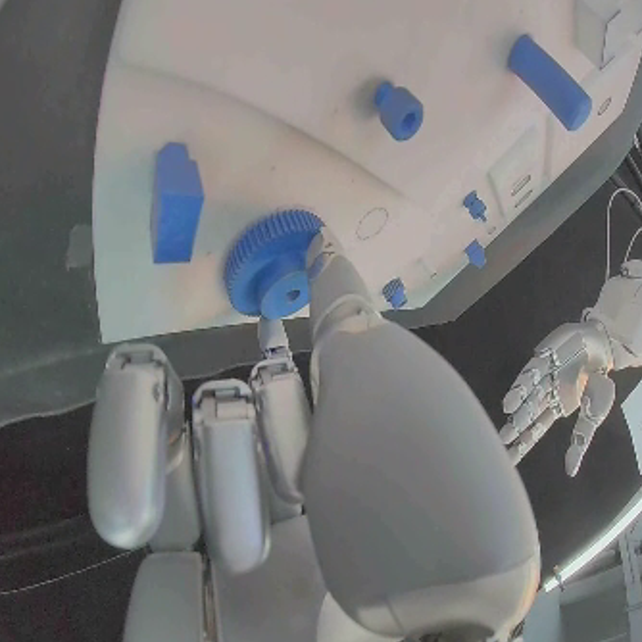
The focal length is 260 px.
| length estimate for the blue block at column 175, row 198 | 3.2 cm. |
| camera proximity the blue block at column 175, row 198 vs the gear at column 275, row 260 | The blue block. |
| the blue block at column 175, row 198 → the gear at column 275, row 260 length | 6.4 cm. |
